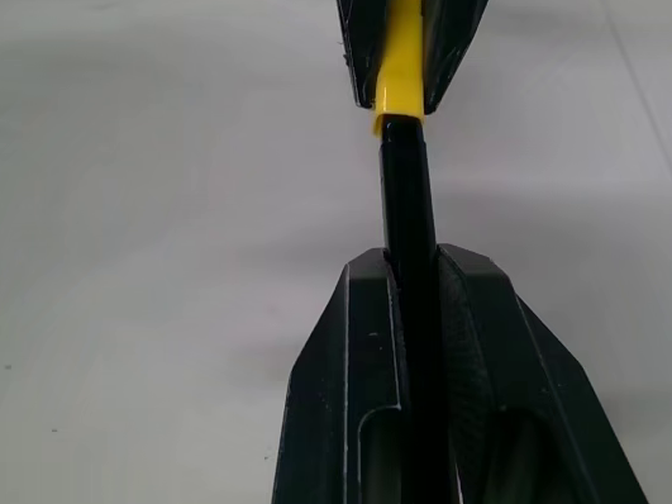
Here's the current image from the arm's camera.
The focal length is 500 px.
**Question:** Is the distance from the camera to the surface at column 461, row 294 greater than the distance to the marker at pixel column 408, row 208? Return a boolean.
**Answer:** false

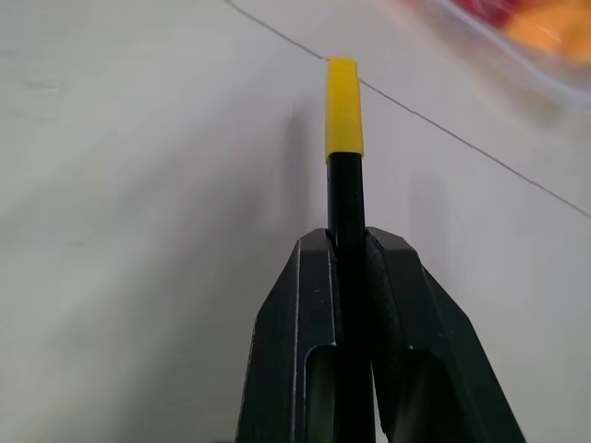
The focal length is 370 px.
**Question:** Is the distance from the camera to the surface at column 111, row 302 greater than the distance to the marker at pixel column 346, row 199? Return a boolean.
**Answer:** true

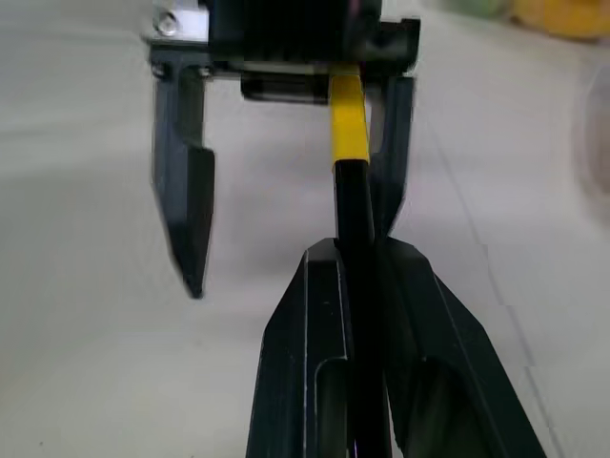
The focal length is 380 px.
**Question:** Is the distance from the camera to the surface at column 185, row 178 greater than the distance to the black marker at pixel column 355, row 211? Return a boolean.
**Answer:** true

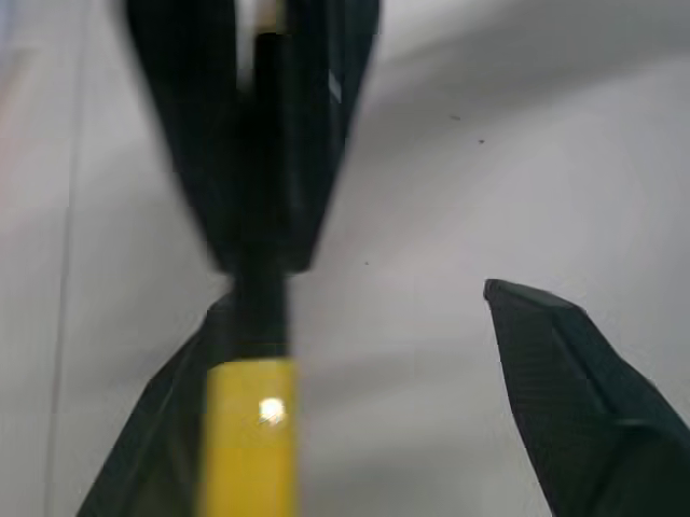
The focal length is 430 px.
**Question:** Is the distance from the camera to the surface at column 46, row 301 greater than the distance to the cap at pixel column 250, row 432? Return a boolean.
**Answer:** true

